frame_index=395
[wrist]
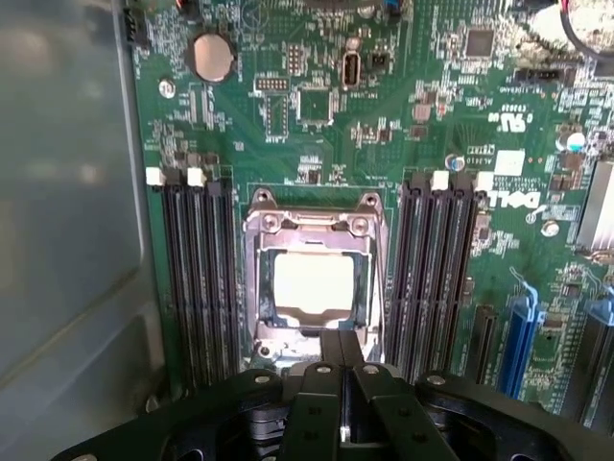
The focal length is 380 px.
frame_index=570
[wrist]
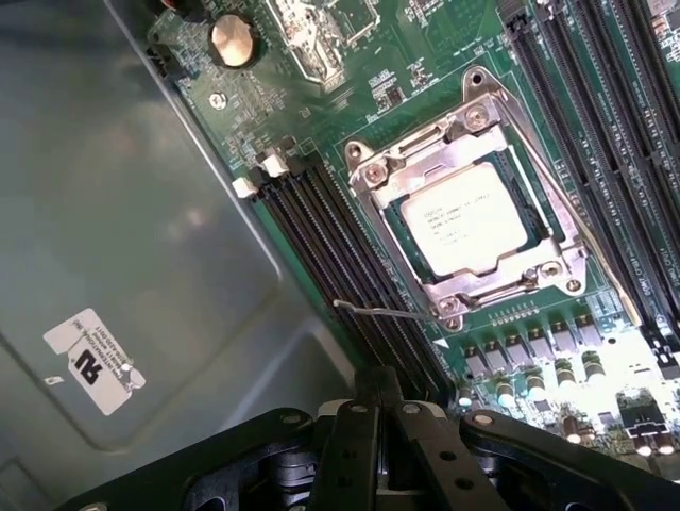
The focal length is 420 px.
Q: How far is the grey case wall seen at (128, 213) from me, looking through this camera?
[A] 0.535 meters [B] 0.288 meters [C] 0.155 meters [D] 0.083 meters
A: [C]
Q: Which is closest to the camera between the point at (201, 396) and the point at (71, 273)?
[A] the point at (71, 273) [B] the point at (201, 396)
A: [A]
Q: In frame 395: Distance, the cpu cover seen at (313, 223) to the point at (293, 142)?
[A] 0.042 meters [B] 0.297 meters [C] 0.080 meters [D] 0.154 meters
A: [A]
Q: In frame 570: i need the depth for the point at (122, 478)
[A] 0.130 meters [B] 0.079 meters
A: [B]
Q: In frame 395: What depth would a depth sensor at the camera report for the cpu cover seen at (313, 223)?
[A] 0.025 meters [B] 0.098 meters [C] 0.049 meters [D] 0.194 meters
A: [D]
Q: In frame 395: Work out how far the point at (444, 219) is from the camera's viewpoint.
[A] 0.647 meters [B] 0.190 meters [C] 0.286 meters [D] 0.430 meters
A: [B]
